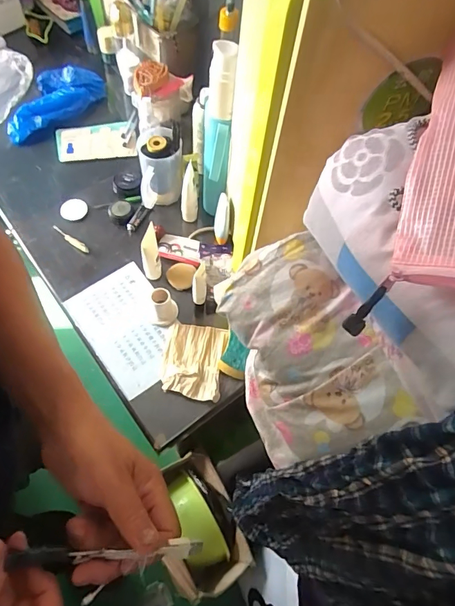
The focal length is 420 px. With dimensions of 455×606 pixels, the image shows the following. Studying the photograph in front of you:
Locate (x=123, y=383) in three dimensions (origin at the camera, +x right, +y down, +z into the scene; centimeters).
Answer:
(-16.6, 12.8, 65.5)

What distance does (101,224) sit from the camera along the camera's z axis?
0.793m

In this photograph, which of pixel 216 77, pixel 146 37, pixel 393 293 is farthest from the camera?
pixel 146 37

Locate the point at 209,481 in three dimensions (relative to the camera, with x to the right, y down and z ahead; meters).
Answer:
(-0.052, 0.474, 1.105)

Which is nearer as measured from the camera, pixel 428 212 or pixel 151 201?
pixel 428 212

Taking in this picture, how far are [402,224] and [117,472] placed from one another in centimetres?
26.6

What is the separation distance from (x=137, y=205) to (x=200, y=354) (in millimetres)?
338

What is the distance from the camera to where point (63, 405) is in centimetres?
34.5

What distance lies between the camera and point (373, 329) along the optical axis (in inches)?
15.62

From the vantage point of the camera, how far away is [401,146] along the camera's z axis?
11.12 inches

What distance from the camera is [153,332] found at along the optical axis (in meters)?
0.697

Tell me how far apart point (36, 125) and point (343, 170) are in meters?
0.824

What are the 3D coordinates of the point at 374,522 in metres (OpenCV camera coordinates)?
(0.109, 0.164, 0.320)

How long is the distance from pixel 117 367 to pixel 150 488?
0.363 metres

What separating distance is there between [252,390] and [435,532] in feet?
0.982

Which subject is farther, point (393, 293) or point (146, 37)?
point (146, 37)

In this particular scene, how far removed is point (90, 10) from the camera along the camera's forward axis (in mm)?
973

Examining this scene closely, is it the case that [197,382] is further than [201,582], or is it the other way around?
[201,582]

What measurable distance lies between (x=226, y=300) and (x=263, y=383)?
9.7 cm

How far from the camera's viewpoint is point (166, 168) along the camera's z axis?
0.792 metres

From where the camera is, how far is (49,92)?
93.9cm

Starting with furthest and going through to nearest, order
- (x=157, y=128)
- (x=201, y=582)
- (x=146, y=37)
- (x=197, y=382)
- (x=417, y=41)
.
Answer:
(x=201, y=582), (x=146, y=37), (x=157, y=128), (x=197, y=382), (x=417, y=41)

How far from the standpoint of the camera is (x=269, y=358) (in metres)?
0.422
